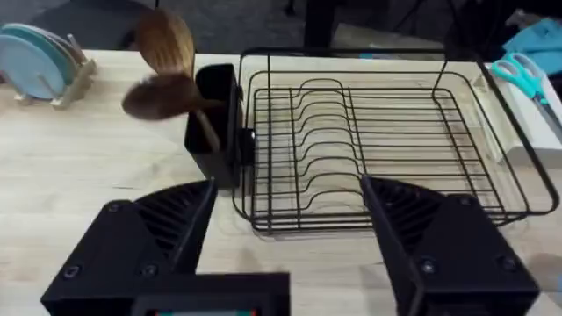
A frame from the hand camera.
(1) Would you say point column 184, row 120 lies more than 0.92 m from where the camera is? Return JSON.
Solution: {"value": false}
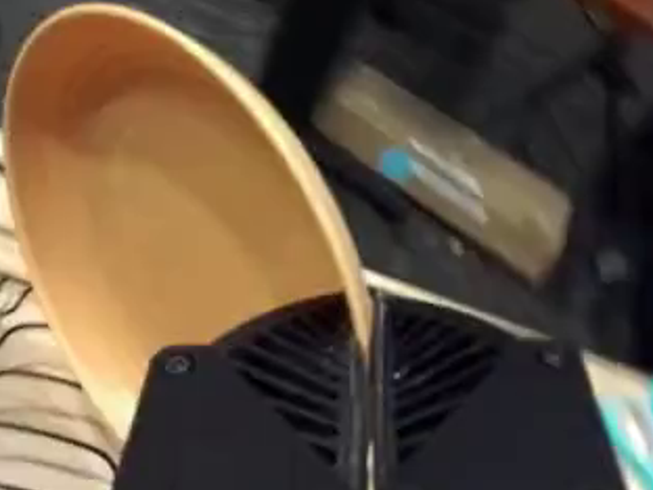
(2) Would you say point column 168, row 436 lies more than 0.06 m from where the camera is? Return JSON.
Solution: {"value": true}
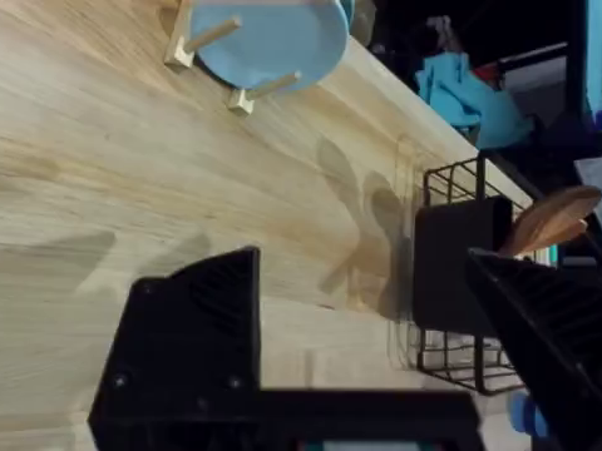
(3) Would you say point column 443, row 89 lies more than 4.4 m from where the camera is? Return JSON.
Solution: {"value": false}
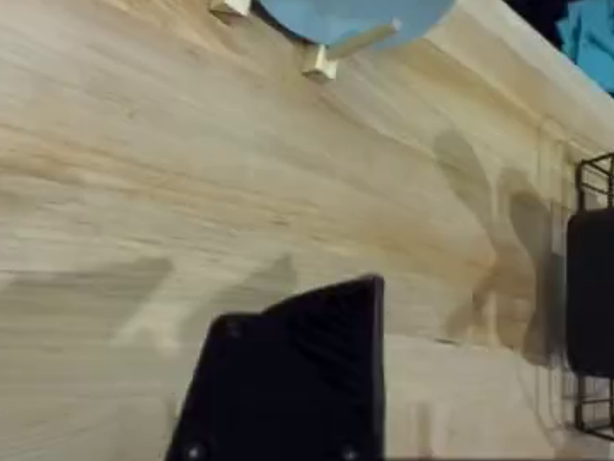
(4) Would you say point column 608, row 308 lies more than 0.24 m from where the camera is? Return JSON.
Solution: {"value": true}
